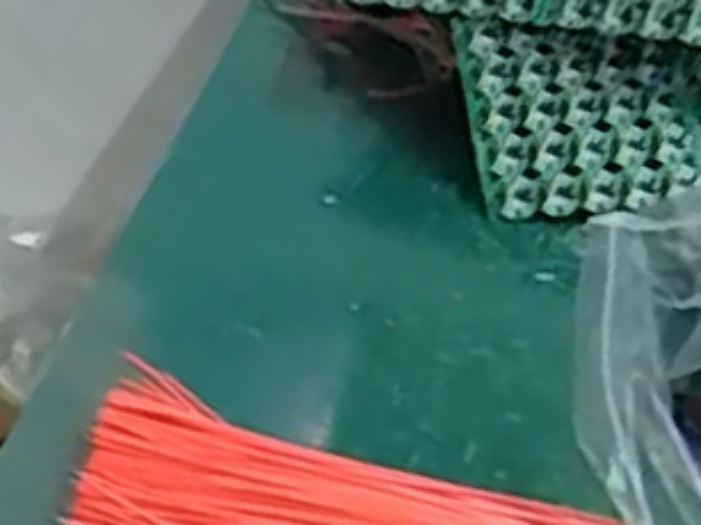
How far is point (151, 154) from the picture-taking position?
148.6 centimetres

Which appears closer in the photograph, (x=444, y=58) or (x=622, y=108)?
(x=622, y=108)

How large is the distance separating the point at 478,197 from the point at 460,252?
25 mm

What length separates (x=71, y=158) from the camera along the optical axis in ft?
5.105

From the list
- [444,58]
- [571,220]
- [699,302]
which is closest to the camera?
[699,302]

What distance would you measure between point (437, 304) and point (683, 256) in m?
0.214

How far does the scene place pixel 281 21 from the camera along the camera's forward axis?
2.623 feet

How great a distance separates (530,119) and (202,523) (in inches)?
11.75

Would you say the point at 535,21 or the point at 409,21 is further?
the point at 409,21

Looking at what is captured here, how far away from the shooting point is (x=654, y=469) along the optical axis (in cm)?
45.6

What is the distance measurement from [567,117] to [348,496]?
278mm

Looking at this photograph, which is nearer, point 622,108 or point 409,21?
point 622,108

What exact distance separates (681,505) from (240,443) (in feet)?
0.469

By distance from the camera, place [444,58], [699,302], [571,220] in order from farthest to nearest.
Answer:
[444,58] → [571,220] → [699,302]

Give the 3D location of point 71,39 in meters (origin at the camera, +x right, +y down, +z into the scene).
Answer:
(-0.301, -0.241, 1.509)

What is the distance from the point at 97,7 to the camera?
1471mm

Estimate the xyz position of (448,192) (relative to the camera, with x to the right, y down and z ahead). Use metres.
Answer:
(0.043, -0.031, 0.630)

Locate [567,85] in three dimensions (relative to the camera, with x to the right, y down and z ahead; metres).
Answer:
(0.097, -0.079, 0.641)

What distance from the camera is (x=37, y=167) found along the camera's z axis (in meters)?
1.589

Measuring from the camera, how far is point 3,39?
1555mm

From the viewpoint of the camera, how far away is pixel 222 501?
0.411 m

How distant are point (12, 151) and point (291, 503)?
4.128ft

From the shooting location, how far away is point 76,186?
156.8 centimetres
